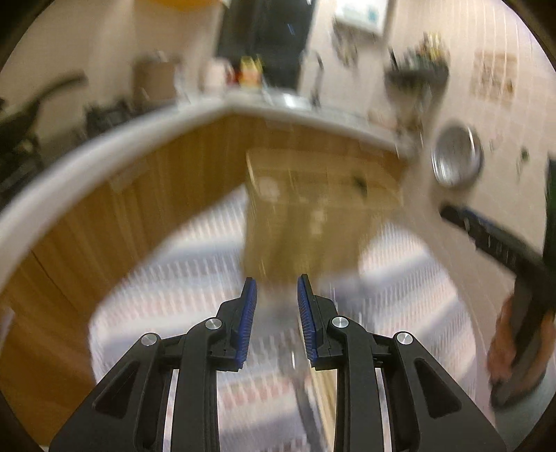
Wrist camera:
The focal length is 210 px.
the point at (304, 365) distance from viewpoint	8.1 inches
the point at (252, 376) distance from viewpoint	7.4 inches
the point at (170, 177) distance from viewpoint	23.9 inches
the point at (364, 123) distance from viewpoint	44.1 inches
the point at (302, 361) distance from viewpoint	8.3 inches
